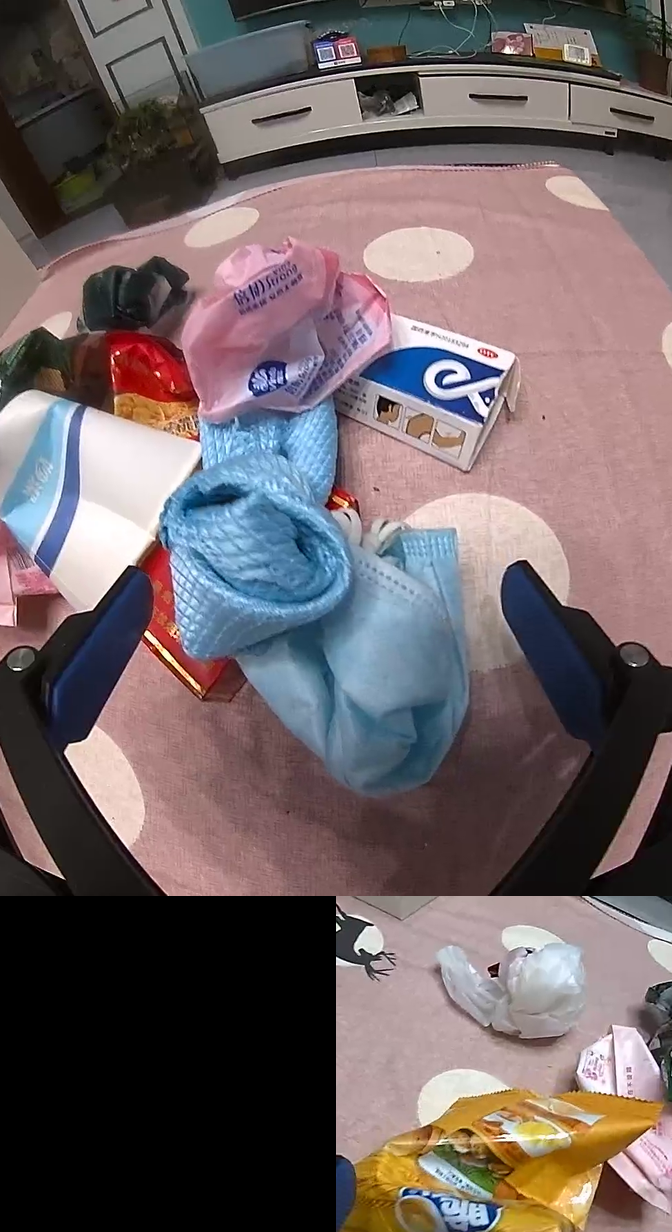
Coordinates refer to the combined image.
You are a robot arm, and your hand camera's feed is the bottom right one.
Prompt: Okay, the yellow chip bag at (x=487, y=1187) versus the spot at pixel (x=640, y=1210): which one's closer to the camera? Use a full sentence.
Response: In the comparison between the yellow chip bag at (x=487, y=1187) and the spot at pixel (x=640, y=1210), the closer to the camera is the yellow chip bag at (x=487, y=1187).

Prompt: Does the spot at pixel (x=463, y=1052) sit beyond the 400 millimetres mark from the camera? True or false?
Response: false

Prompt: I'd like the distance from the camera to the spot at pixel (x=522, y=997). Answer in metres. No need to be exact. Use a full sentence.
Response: The spot at pixel (x=522, y=997) is at a depth of 0.26 metres.

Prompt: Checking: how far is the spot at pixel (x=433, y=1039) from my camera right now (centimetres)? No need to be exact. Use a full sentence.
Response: From the lens, the spot at pixel (x=433, y=1039) is about 27 centimetres away.

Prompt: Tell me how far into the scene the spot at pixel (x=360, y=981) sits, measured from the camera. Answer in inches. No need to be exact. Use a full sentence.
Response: In this image, the depth of the spot at pixel (x=360, y=981) is roughly 11 inches.

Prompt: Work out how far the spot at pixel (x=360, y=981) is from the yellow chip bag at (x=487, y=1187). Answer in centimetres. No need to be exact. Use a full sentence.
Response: A straight line from the spot at pixel (x=360, y=981) to the yellow chip bag at (x=487, y=1187) would be 20 centimetres long.

